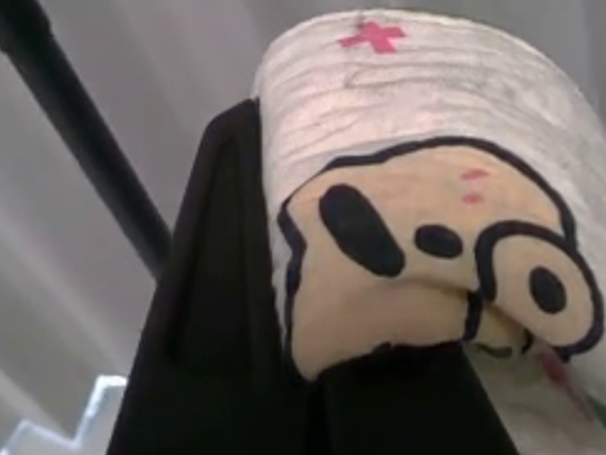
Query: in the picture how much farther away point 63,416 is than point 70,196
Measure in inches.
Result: ~12.0 inches
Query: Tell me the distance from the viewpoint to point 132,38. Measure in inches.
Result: ~38.5 inches
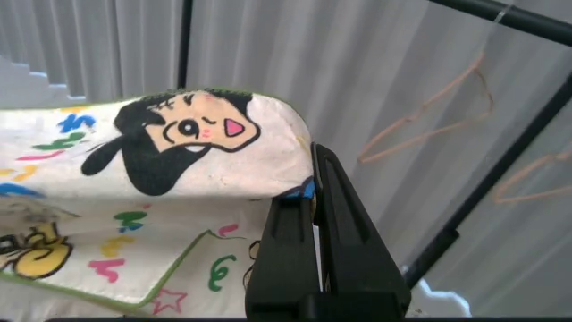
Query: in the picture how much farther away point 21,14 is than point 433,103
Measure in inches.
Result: ~27.3 inches
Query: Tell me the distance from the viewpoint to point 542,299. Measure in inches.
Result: ~43.8 inches
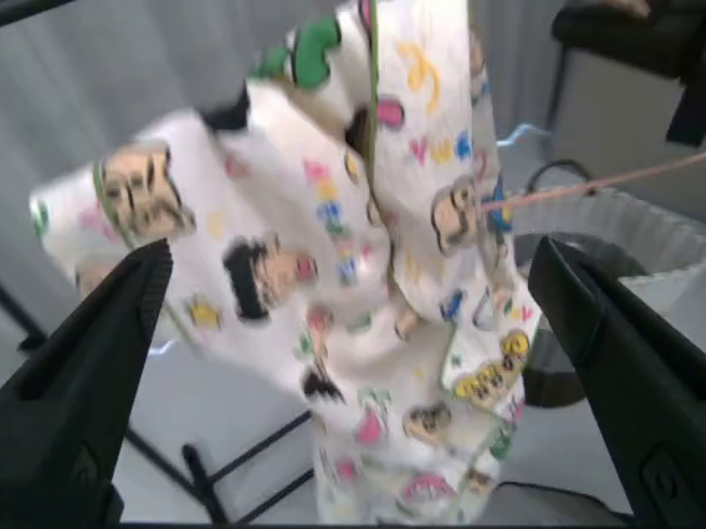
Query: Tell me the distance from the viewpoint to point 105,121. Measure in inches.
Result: ~42.5 inches
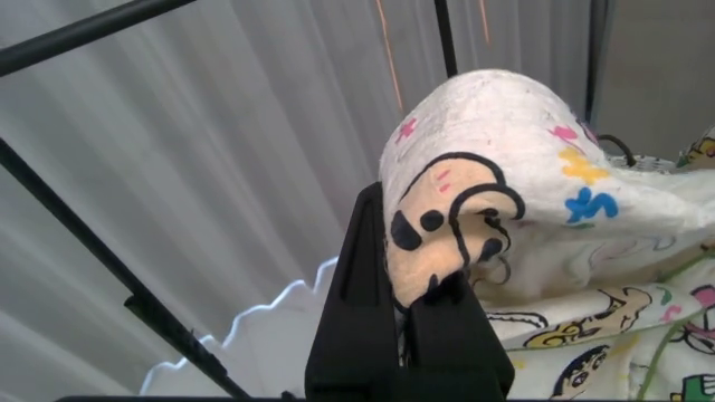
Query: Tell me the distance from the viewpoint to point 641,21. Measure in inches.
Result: ~52.0 inches
